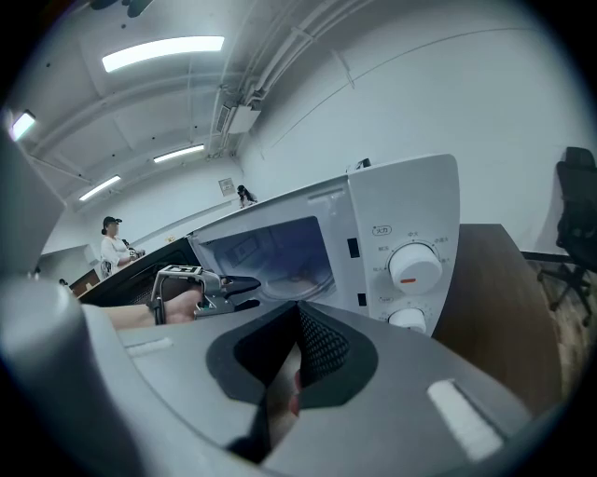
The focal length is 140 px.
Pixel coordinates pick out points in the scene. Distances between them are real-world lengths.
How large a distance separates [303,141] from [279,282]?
8.213ft

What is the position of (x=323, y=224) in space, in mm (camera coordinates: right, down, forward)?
(26, -12, 151)

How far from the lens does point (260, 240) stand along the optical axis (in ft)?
1.662

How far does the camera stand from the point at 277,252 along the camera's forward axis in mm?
539

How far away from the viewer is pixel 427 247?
8.6cm

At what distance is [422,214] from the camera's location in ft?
0.269

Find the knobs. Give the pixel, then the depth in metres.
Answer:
(415, 265), 0.082 metres

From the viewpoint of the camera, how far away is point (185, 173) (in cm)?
362.2

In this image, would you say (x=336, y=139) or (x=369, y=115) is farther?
(x=336, y=139)

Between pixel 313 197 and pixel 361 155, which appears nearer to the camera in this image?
pixel 313 197

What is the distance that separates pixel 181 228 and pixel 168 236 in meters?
0.483

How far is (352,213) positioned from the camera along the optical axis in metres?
0.133

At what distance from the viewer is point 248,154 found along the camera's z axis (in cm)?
373.8

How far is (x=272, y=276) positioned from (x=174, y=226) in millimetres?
4987

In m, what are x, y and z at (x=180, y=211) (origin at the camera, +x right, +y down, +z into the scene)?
(-3.719, -0.722, 3.651)

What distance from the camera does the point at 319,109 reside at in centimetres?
165.4

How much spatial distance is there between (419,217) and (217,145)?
5.234 metres

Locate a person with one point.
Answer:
[115,245]

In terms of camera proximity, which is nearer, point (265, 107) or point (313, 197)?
point (313, 197)
